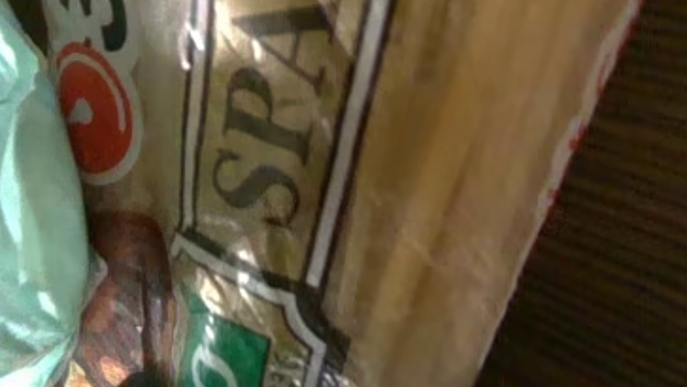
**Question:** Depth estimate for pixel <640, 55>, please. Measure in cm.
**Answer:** 7.6cm

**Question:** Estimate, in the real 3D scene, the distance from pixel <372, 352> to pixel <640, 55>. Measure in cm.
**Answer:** 4.8cm

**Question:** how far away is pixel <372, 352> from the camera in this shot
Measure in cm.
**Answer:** 6.3cm

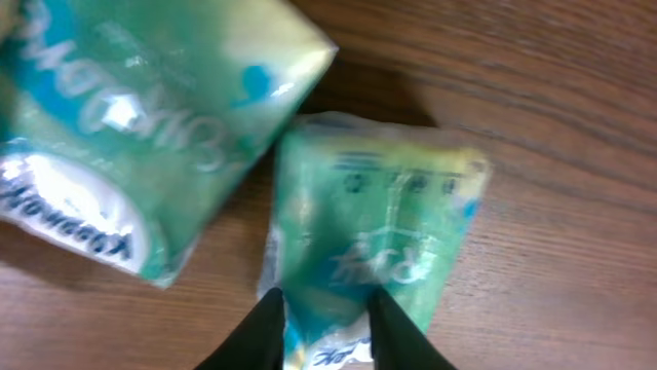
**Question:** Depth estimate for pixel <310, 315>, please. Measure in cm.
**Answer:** 8.8cm

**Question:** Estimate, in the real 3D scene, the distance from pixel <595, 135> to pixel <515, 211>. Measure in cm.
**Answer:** 3.7cm

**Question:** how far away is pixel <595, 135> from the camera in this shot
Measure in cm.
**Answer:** 11.5cm

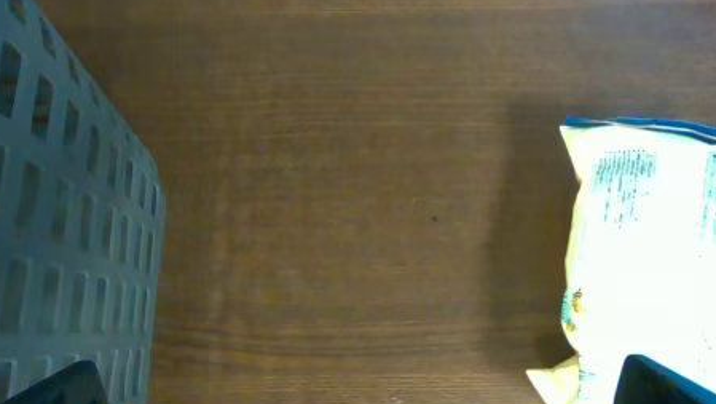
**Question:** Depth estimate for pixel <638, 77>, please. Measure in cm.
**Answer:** 40.2cm

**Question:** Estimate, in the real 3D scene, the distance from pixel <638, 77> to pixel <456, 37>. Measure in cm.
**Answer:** 14.6cm

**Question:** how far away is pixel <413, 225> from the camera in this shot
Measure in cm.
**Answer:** 38.3cm

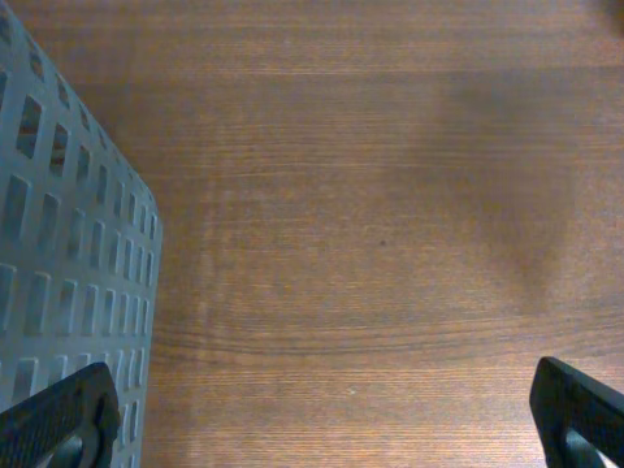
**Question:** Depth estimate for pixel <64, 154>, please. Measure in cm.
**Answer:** 20.9cm

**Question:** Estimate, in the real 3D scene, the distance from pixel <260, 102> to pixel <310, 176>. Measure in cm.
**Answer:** 9.5cm

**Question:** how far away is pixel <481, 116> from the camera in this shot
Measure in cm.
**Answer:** 40.3cm

